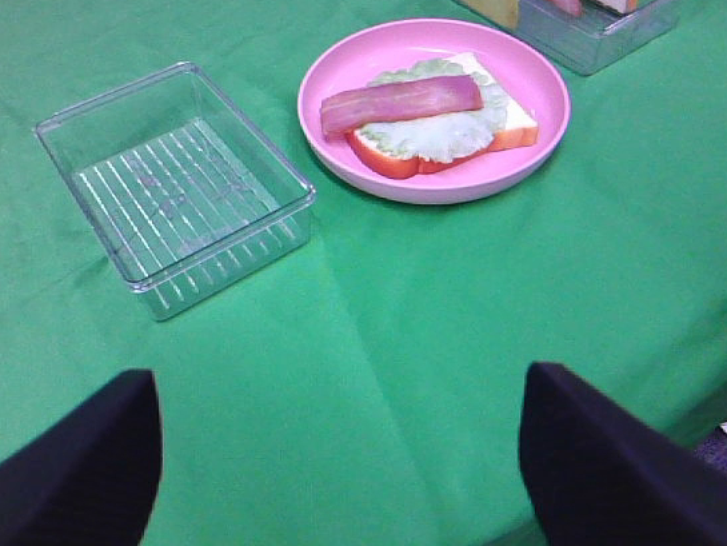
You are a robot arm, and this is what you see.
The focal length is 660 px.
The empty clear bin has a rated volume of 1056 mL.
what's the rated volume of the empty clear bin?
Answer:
1056 mL
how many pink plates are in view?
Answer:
There is one pink plate.
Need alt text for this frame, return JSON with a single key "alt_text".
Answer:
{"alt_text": "Wrist camera view of a green cloth with toy sandwich pieces on a round dish and clear plastic bins nearby"}
Which is further off, the spot at (158,6) or the spot at (82,534)?
Answer:
The spot at (158,6).
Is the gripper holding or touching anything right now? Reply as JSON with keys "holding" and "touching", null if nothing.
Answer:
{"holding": null, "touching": null}
Estimate the distance from the camera to the spot at (404,462). A rough figure will do.
Answer:
Approximately 37 centimetres.
how far away is the plate at (540,108) from the camera in this shot
A rough figure will do.
Answer:
Approximately 53 centimetres.
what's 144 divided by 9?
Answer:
16
